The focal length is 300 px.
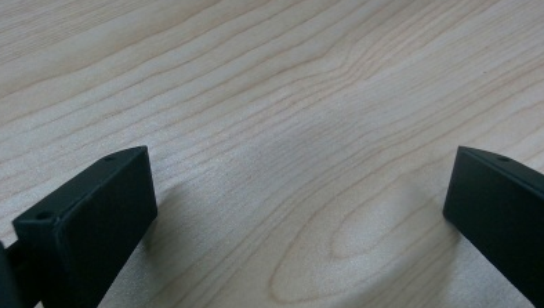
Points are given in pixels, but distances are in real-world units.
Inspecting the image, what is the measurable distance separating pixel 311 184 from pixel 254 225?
15mm

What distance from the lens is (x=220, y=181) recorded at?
6.7 cm

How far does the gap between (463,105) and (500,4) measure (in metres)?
0.044

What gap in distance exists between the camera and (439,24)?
89 mm

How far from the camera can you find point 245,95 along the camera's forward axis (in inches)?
3.01

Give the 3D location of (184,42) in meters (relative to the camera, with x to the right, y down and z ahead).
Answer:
(-0.024, -0.031, 0.083)

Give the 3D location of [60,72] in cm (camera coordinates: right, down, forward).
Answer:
(-5.5, -2.1, 7.8)

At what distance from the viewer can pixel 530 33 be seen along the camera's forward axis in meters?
0.088

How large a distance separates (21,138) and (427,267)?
0.310ft

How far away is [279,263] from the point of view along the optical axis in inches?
2.37

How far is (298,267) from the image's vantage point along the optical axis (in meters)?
0.060

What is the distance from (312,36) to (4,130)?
8.1 centimetres

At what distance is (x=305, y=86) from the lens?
0.078 metres

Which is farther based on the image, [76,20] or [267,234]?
[76,20]

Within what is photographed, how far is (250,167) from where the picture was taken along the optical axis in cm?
6.8

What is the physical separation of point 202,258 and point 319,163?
0.033 meters

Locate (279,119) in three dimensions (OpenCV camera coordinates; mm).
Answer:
(2, -8, 74)

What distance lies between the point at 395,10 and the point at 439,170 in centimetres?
5.2

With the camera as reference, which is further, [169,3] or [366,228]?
[169,3]

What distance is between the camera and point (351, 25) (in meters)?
0.088
